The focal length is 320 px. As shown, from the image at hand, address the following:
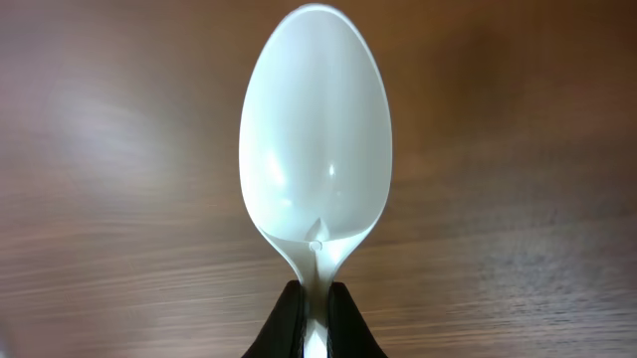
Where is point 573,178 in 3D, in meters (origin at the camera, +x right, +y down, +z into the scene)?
(0.105, 0.000, 0.131)

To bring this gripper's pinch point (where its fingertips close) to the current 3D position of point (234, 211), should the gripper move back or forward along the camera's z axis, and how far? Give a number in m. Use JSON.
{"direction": "forward", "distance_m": 0.059}

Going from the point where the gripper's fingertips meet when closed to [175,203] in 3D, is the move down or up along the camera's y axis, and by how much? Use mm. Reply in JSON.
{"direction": "up", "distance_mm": 23}

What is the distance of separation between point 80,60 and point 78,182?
0.195 feet

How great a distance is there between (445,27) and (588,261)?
11.6 centimetres

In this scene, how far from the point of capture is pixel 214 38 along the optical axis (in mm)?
136

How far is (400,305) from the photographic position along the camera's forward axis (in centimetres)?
15.4

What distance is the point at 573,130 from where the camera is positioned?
126 millimetres

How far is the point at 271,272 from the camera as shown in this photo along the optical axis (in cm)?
15.9

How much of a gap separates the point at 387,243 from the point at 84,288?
0.547 ft

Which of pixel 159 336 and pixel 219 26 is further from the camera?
pixel 159 336

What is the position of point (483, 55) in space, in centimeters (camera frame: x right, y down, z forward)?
(6.5, -4.8, 12.4)

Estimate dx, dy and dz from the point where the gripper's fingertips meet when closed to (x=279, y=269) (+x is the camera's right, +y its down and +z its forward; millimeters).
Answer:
(-18, 10, 63)

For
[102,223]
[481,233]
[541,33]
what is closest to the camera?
[541,33]

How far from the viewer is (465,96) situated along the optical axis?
0.129 metres

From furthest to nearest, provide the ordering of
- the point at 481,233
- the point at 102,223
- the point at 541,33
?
the point at 102,223 → the point at 481,233 → the point at 541,33

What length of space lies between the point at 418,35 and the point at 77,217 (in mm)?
186

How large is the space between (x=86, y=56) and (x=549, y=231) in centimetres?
21.9

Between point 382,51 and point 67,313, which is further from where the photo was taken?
point 67,313

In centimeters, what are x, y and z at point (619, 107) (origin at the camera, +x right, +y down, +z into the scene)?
(11.6, -2.7, 12.2)

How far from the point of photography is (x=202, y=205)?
15.5 centimetres

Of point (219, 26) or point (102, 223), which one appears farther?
point (102, 223)

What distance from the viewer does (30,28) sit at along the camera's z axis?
14.6cm

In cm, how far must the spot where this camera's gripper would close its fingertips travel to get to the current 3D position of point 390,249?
6.3

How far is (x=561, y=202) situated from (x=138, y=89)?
19.0 cm

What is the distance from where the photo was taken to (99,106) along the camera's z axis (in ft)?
0.493

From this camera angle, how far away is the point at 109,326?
0.594 ft
